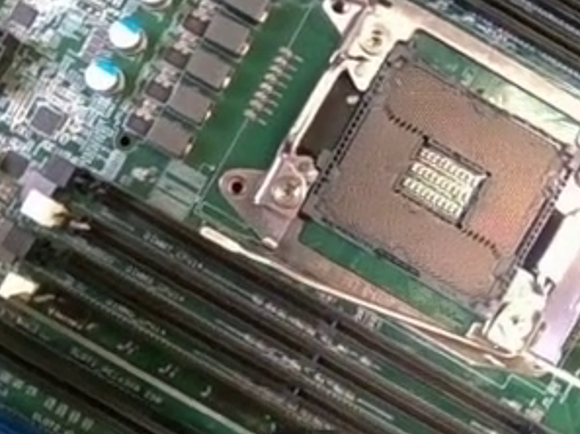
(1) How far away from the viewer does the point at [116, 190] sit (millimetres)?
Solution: 200 mm.
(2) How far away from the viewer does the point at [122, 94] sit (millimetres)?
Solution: 206 mm.
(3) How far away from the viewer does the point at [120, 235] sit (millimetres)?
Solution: 202 mm.
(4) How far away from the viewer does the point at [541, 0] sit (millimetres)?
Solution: 208 mm.
